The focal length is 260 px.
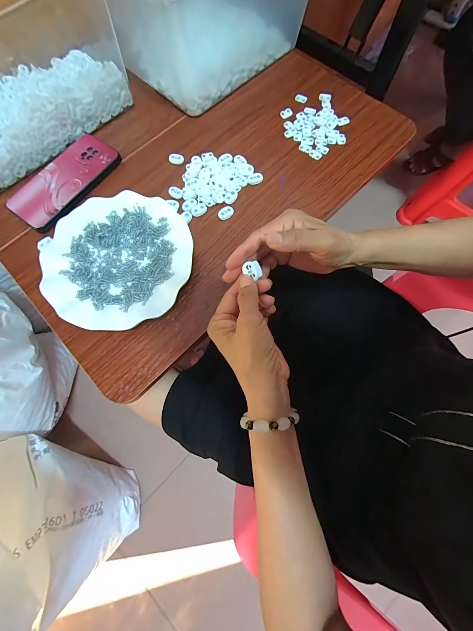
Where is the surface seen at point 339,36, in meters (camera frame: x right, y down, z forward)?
(0.616, -1.665, 1.550)

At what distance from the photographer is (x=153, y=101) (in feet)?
1.416

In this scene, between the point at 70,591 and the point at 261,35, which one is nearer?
the point at 261,35

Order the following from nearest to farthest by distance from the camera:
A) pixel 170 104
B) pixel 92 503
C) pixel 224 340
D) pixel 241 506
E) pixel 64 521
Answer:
1. pixel 224 340
2. pixel 241 506
3. pixel 170 104
4. pixel 64 521
5. pixel 92 503

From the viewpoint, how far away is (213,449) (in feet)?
1.235

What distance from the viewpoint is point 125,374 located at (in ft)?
0.991

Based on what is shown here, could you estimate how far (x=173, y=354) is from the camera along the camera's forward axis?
309 mm

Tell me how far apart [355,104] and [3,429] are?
0.905 m

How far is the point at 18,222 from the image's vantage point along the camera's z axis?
1.229 feet

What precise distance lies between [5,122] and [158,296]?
36.2cm

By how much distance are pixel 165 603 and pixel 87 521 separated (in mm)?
313

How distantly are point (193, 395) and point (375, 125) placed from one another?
49.4 cm

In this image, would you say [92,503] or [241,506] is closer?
[241,506]

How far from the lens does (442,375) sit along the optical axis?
1.163ft

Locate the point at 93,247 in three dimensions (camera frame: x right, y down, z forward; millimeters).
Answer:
(-190, -90, 344)

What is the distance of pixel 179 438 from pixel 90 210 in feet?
1.135

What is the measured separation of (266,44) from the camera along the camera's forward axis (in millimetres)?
417

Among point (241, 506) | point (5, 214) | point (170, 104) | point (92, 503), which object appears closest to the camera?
point (241, 506)

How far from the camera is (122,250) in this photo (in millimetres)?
344

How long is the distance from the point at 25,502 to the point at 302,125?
0.845 meters

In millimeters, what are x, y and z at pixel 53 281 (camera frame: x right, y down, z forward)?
(-224, -41, 318)

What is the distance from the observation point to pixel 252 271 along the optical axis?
0.278 metres

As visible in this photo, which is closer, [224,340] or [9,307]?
[224,340]
